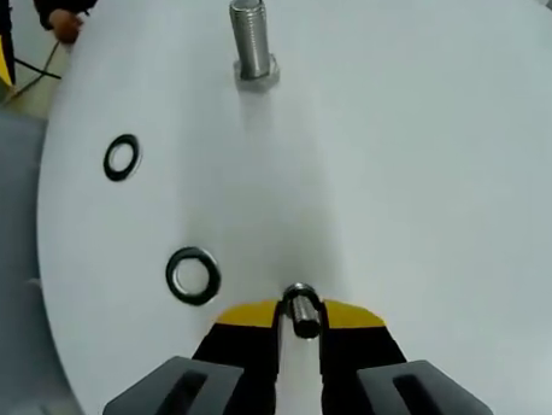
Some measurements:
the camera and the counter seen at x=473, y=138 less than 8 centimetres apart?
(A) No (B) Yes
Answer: (A)
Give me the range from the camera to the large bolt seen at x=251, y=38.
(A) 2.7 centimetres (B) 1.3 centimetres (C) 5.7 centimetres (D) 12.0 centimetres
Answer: (D)
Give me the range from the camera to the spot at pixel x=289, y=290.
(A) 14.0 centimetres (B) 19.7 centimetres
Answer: (A)
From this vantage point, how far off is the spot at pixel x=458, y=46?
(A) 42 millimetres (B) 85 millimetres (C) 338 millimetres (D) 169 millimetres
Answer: (D)
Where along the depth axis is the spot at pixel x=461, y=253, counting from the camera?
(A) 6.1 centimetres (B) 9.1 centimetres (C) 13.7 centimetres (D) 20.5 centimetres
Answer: (C)
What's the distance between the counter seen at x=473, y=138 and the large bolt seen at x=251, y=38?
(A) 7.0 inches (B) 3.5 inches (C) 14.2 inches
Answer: (A)
